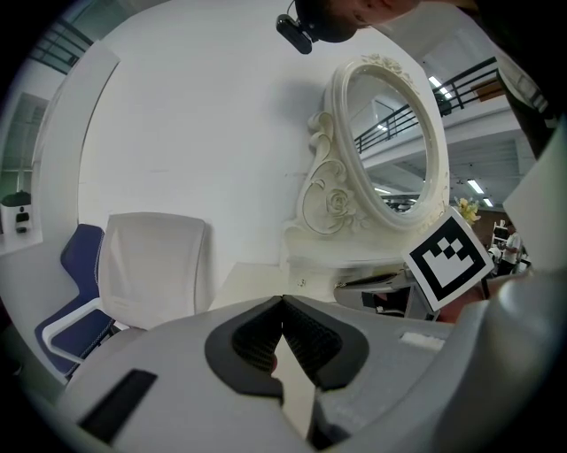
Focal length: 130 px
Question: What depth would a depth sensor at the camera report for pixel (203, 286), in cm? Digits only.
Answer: 36.0

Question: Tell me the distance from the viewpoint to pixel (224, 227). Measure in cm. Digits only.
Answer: 34.3

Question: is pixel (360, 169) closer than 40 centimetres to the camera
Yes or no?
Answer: yes

